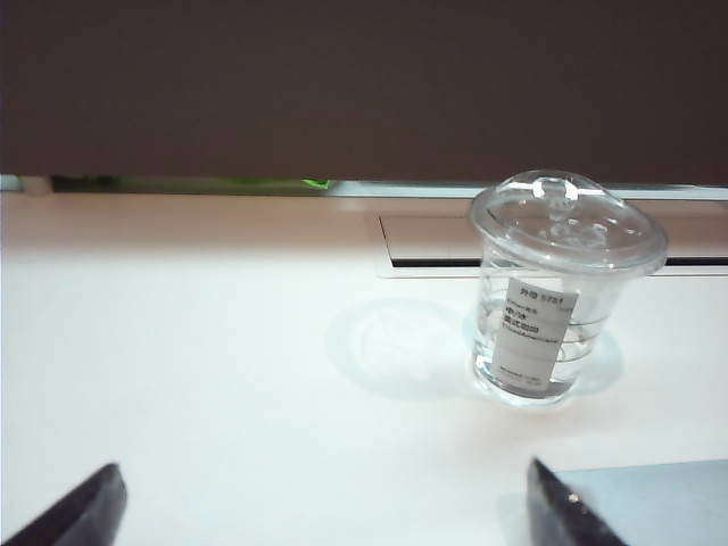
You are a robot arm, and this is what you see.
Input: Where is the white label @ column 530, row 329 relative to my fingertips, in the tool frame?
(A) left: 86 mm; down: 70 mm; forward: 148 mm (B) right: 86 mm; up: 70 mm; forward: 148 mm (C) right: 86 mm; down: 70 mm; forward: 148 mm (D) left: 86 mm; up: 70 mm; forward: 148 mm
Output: (C)
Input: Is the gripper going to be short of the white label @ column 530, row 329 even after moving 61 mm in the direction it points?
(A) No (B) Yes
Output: (B)
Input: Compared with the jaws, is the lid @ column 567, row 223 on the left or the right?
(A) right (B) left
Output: (A)
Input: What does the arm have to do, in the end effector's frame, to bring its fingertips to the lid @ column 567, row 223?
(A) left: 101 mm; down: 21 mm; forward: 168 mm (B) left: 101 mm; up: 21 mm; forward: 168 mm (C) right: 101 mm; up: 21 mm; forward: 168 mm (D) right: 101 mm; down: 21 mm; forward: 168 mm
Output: (D)
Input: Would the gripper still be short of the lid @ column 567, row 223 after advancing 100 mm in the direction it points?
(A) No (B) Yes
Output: (B)
